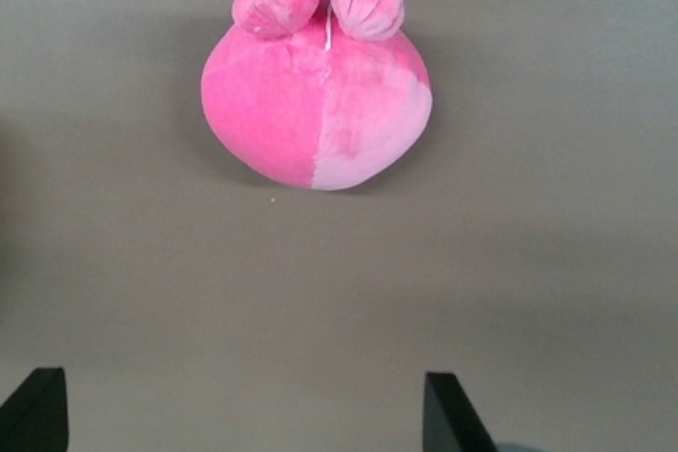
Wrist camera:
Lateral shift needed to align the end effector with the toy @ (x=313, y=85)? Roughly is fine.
Right 3 centimetres.
